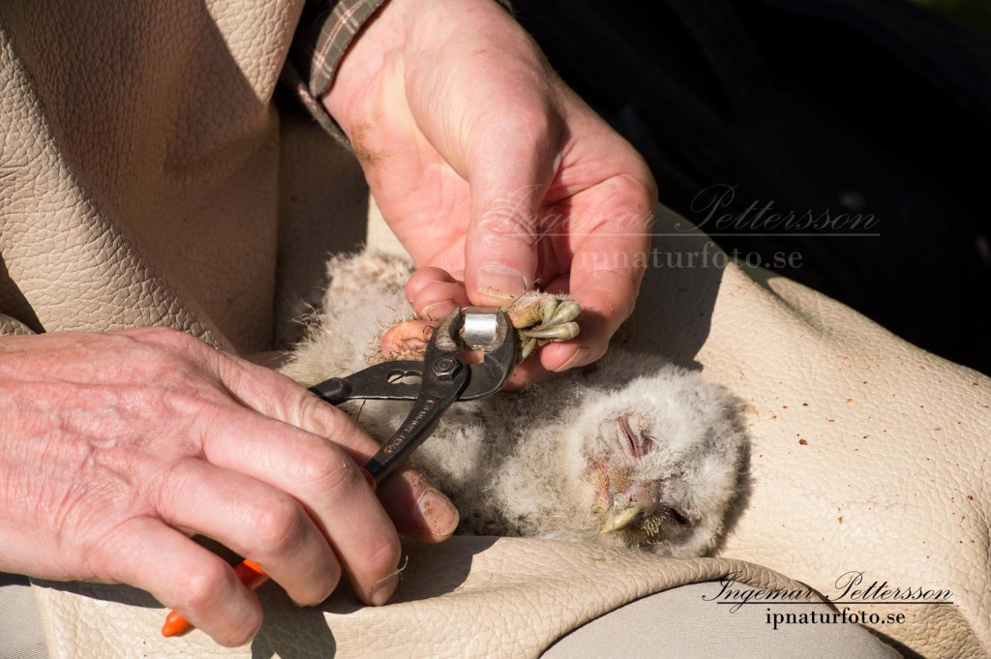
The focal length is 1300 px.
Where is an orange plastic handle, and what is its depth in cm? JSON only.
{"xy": [243, 574], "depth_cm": 40.1}
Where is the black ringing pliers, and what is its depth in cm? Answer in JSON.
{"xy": [426, 405], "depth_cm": 44.2}
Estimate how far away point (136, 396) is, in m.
0.411
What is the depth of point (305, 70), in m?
0.592
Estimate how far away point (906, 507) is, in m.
0.471
